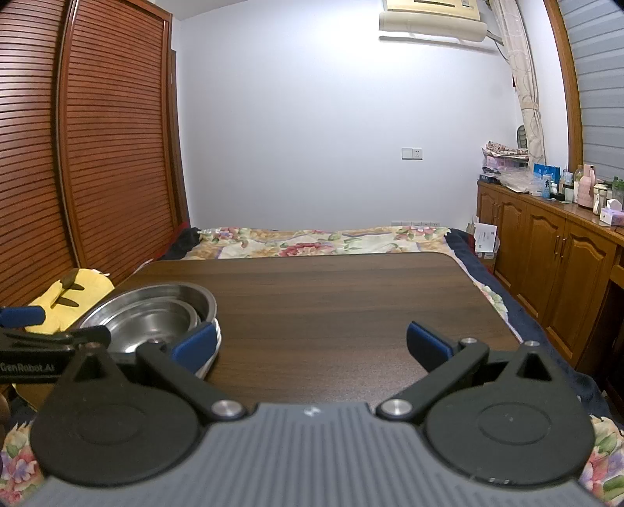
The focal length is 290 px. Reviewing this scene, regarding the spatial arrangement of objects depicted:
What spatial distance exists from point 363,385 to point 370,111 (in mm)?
2214

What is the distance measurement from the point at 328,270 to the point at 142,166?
1148 mm

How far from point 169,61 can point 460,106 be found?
2129mm

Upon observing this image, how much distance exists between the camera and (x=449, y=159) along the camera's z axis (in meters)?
2.075

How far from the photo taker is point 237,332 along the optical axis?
35.9 cm

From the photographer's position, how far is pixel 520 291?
1483 millimetres

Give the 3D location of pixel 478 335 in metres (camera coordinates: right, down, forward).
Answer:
(0.205, 0.097, 0.307)

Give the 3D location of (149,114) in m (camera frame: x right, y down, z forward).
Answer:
(-0.824, -0.720, 1.152)

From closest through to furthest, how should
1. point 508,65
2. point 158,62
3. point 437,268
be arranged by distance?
1. point 437,268
2. point 158,62
3. point 508,65

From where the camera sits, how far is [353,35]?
1.808 m

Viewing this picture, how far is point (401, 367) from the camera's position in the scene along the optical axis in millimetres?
280

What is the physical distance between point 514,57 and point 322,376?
2.516m

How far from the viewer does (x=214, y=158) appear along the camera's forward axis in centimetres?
229.8

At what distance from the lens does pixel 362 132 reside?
210.2cm

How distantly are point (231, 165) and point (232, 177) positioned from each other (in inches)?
4.04

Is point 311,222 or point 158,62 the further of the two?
point 311,222

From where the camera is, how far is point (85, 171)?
31.49 inches

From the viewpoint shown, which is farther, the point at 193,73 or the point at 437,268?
the point at 193,73

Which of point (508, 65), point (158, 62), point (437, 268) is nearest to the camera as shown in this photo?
point (437, 268)

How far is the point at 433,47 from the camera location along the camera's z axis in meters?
1.752

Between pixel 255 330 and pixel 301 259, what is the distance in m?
0.243

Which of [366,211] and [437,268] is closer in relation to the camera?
[437,268]

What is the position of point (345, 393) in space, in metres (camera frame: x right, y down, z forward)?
(0.031, 0.130, 0.254)
